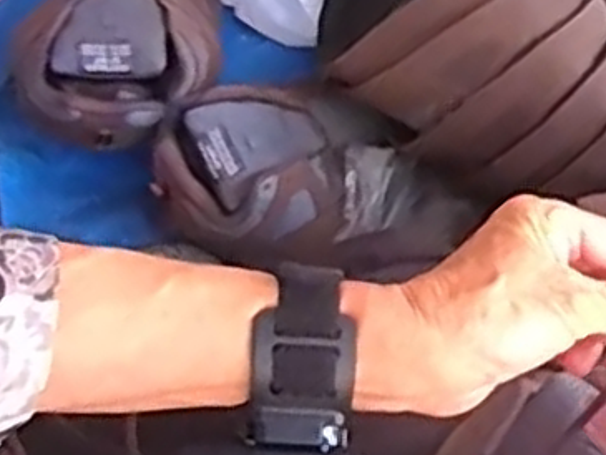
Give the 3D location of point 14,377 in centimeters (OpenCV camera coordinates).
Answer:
(-9.3, 4.8, 33.3)

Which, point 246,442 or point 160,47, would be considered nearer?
point 246,442

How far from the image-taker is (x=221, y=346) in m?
0.350

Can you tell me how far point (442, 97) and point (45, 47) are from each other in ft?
1.023

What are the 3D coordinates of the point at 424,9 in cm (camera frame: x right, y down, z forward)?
(8.9, -16.2, 77.0)

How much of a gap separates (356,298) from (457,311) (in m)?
0.035

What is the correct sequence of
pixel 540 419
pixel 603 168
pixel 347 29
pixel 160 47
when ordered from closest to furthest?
pixel 540 419, pixel 603 168, pixel 160 47, pixel 347 29

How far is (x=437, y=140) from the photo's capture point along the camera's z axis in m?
0.779

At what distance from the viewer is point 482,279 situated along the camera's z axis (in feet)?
1.196

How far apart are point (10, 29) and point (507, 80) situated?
45.6 cm

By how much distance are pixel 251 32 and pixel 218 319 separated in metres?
0.643

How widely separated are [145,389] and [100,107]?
19.33 inches

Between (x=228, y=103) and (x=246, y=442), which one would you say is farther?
(x=228, y=103)

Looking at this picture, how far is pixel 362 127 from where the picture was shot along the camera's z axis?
0.841m

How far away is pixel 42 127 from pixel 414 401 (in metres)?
0.612

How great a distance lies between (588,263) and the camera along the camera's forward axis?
0.388 m

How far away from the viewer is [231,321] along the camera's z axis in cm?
35.1

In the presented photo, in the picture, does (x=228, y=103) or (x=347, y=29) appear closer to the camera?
(x=228, y=103)

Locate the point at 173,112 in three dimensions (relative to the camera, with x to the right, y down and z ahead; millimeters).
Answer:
(-103, -92, 821)

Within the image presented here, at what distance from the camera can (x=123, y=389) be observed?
35.1 cm

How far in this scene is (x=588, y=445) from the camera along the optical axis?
0.425m

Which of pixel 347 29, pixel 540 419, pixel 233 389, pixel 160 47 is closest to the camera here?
pixel 233 389

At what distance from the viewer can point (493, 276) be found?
0.365 metres
